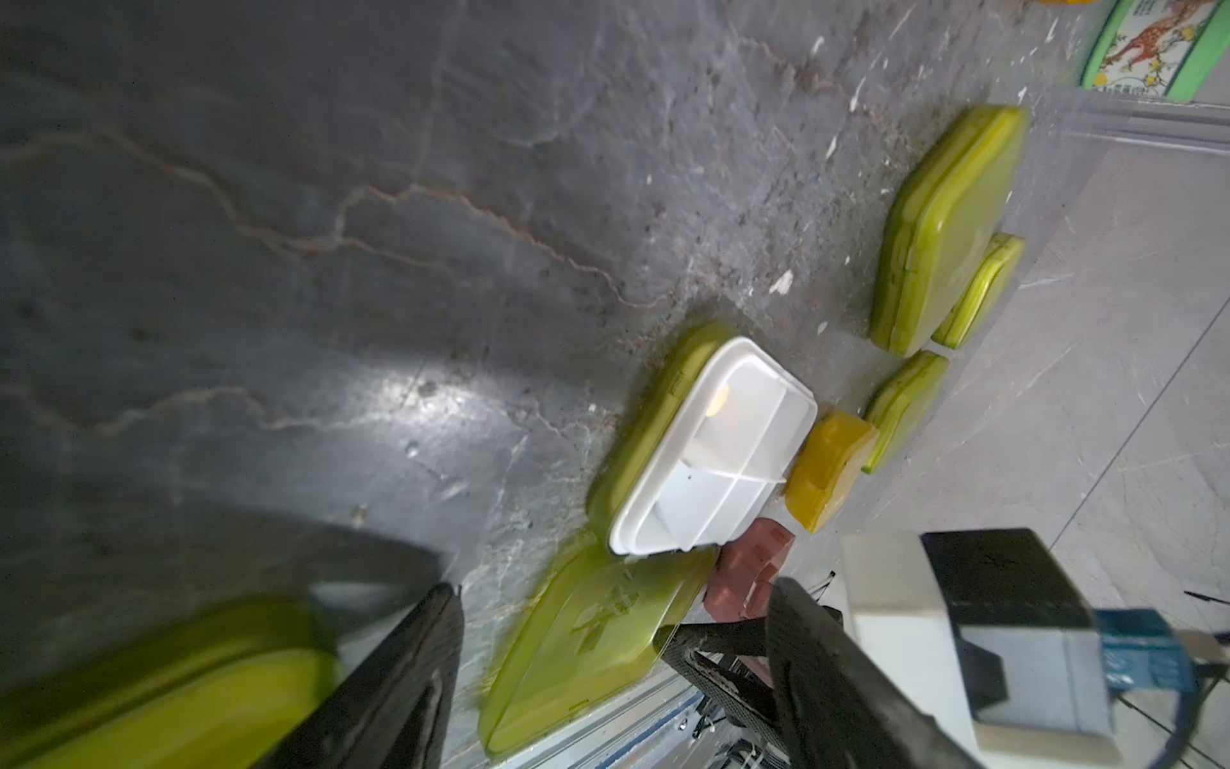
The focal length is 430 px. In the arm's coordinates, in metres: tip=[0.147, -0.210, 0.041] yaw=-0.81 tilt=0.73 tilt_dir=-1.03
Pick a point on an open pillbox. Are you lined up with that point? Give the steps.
Open pillbox: at (719, 453)
Spot straight below the gripper: (543, 525)
Error right in the image ≈ 0.049 m
Error up in the image ≈ 0.005 m
Image right, in the arm's axes = (cos(yaw), sin(yaw)) = (cos(-0.81), sin(-0.81)) = (0.689, -0.724)
Image up, in the arm's axes = (-sin(yaw), cos(yaw)) = (0.724, 0.689)
Move = error right × image right + error up × image up = 0.049 × (0.689, -0.724) + 0.005 × (0.724, 0.689) = (0.037, -0.032) m
New position = tip + move = (0.147, -0.210) + (0.037, -0.032) = (0.184, -0.242) m
Distance to move = √(0.037² + (-0.032)²) = 0.049 m
Lined up (within 0.02 m)? 0.049 ≥ 0.02, so no
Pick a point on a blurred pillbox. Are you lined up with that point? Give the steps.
Blurred pillbox: at (166, 679)
Spot straight below the gripper: (543, 525)
Error right in the image ≈ -0.062 m
Error up in the image ≈ 0.030 m (as if seen from straight overhead; perspective puts the point's pixel below the landing spot)
Image right, in the arm's axes = (cos(yaw), sin(yaw)) = (cos(-0.81), sin(-0.81)) = (0.689, -0.724)
Image up, in the arm's axes = (-sin(yaw), cos(yaw)) = (0.724, 0.689)
Move = error right × image right + error up × image up = -0.062 × (0.689, -0.724) + 0.030 × (0.724, 0.689) = (-0.021, 0.066) m
New position = tip + move = (0.147, -0.210) + (-0.021, 0.066) = (0.126, -0.144) m
Distance to move = √((-0.021)² + 0.066²) = 0.069 m
Lined up (within 0.02 m)? 0.069 ≥ 0.02, so no
